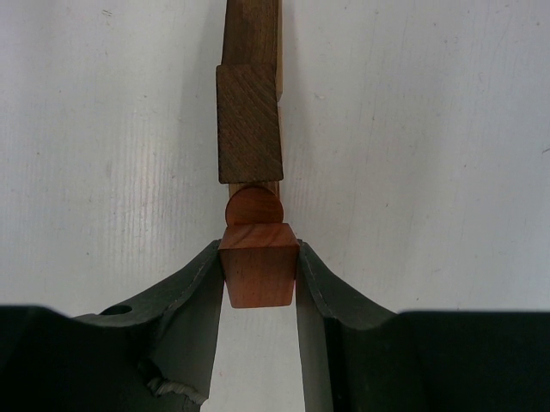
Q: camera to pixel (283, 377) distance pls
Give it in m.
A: ~0.260 m
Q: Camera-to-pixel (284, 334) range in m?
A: ~0.256 m
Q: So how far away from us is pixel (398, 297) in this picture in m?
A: ~0.258 m
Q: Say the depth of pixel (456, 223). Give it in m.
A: ~0.253 m
